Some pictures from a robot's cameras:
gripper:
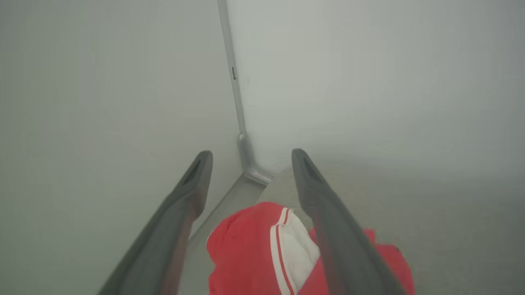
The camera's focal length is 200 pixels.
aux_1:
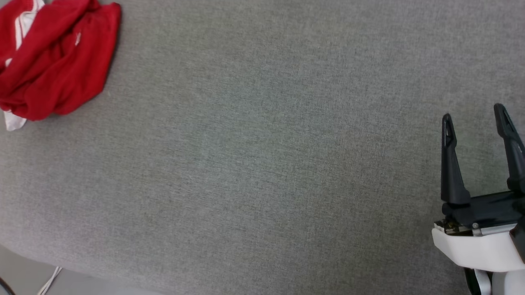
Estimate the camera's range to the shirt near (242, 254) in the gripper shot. Roughly 23.9 centimetres.
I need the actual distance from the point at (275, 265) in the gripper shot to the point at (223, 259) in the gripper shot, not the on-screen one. Roughly 6.1 centimetres.
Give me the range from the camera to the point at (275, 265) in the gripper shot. Roughly 22.7 centimetres.
